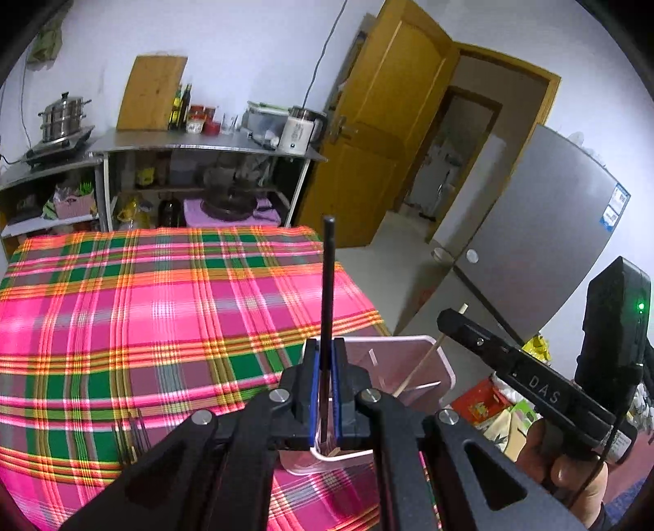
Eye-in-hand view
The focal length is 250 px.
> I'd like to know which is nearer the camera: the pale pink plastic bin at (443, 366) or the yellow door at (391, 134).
The pale pink plastic bin
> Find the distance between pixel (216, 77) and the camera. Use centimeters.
Roughly 95 centimeters
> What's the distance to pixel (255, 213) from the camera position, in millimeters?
Roughly 1286 millimeters
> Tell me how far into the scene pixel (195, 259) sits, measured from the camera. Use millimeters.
Roughly 408 millimeters
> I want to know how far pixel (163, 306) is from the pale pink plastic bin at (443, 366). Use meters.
Roughly 0.36 meters
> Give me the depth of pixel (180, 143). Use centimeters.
Roughly 83 centimeters
